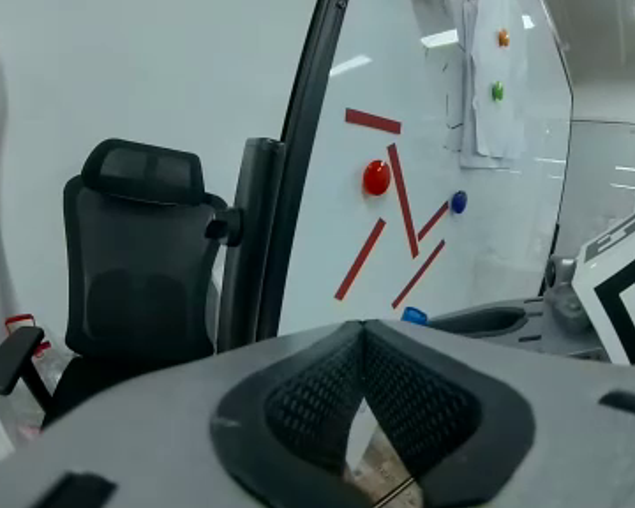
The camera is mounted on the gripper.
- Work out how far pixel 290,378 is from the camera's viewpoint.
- 0.08 meters.
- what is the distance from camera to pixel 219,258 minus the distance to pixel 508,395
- 0.12 meters.
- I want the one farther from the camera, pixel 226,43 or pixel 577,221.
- Pixel 577,221.
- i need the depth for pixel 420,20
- 0.18 meters.
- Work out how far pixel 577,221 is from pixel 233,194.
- 3.11 meters.
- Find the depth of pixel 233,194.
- 0.16 meters.
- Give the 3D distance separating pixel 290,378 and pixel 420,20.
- 0.29 meters.
